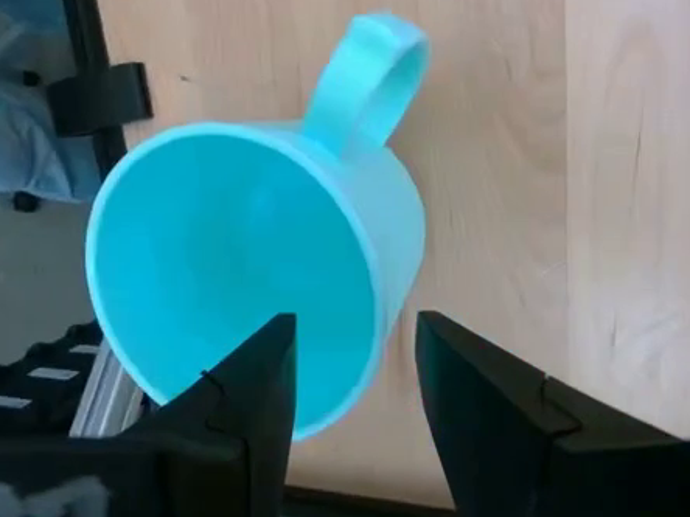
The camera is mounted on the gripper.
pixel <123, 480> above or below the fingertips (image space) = below
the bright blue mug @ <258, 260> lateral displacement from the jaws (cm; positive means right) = -2.8
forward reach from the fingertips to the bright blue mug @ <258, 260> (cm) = 6.8
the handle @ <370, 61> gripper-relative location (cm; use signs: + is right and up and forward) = [+0.4, +5.5, +2.5]
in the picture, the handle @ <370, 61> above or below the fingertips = above
